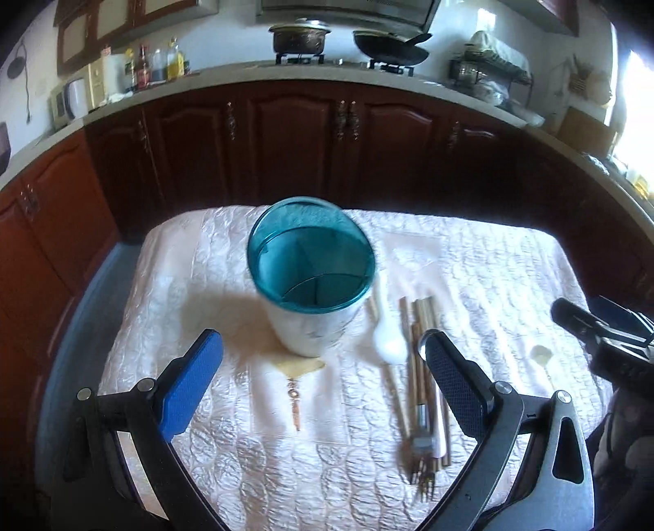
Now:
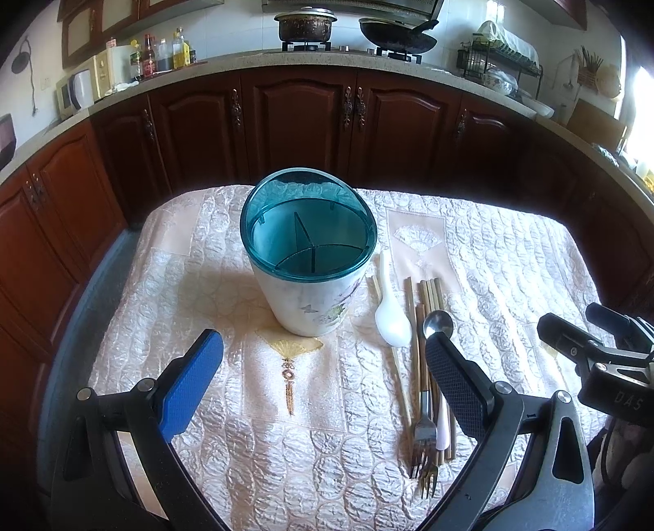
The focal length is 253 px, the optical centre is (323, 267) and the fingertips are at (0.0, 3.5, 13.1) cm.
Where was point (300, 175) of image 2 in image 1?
[300, 205]
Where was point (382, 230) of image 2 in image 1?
[378, 252]
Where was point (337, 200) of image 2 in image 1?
[337, 228]
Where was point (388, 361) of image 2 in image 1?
[386, 378]
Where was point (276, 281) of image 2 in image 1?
[281, 311]
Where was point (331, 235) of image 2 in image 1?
[332, 263]
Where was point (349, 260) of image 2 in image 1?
[351, 290]
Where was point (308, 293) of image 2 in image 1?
[312, 321]
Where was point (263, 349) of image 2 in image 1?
[268, 370]
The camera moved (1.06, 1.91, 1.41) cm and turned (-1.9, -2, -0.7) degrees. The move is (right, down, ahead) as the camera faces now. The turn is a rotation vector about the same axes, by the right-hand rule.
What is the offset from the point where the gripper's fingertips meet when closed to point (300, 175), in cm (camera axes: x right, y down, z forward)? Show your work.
Same point in image 1: (300, 205)
Lens distortion: too large to triangulate
Depth by eye ≈ 24.3 cm
Right of the camera ≈ -2.4 cm
Down from the camera ≈ -9.2 cm
From the fingertips = (right, down, depth) − fingertips = (-2.4, -9.2, 24.3) − (0.0, 3.5, 13.1) = (-2.4, -12.7, 11.2) cm
Would the fingertips close on that exact spot? no
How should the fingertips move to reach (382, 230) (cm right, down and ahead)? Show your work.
Same point in image 1: (378, 252)
Lens distortion: small
With the camera's turn undone = (378, 252) rotated by (1.9, 2, 0.7) degrees = (388, 244)
Parallax in y = 244 − 230 = 14 px
Pixels from centre = 244 − 267 = -23 px
Depth = (focal length × move down − pixels from centre × move ahead) / parallax = (253 × 1.91 − (-23) × 1.41) / 14 = (483.23 − (-32.43)) / 14 = 515.66 / 14 = 36.8 cm
Right of the camera ≈ 8.8 cm
Down from the camera ≈ -5.4 cm
From the fingertips = (right, down, depth) − fingertips = (8.8, -5.4, 36.8) − (0.0, 3.5, 13.1) = (8.8, -8.9, 23.7) cm
Would the fingertips close on that exact spot? no
